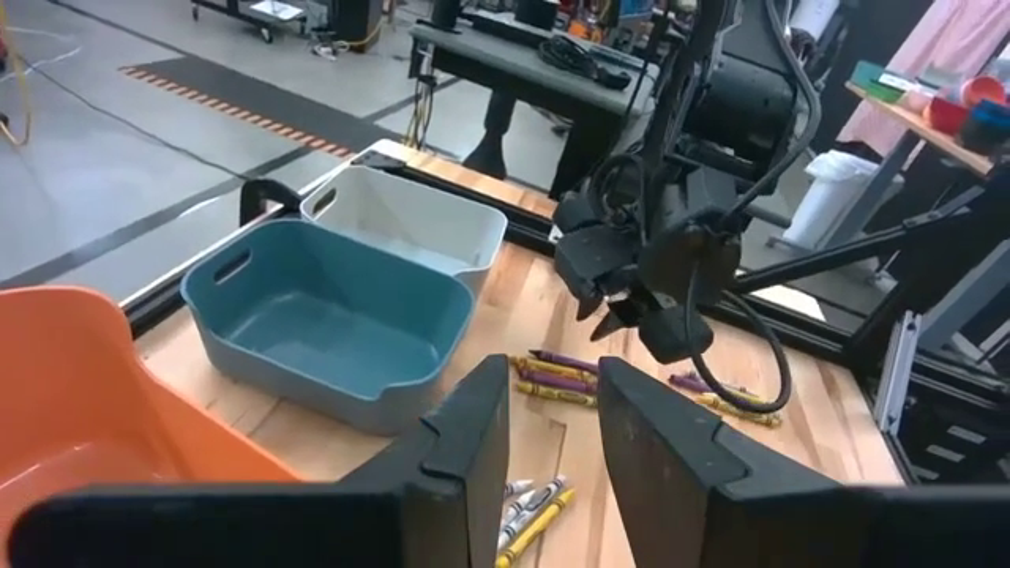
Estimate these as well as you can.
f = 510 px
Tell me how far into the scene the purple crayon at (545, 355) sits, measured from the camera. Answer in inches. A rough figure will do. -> It's roughly 21 in from the lens.
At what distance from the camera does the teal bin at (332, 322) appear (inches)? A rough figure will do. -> Depth: 19 in.
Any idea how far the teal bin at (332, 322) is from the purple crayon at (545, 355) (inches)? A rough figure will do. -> ~8 in
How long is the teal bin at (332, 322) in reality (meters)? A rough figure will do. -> My estimate is 0.22 m.
